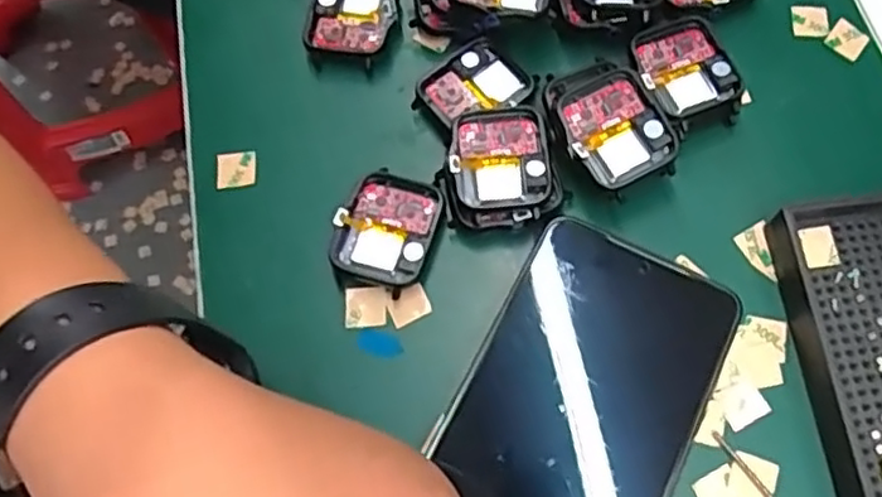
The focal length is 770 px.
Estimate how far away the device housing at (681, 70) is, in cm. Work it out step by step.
Endpoints: (664, 23), (730, 125)
Physical size: about 5.0 cm
Size in the image = sqrt((730 - 664)^2 + (125 - 23)^2) = 121 px
Depth = focal length * physical size / size in the image = 770 * 5.0 / 121 = 31.8 cm
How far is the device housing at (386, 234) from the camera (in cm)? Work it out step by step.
Endpoints: (384, 169), (345, 287)
Physical size: about 4.8 cm
Size in the image = sqrt((384 - 345)^2 + (287 - 169)^2) = 124 px
Depth = focal length * physical size / size in the image = 770 * 4.8 / 124 = 29.8 cm
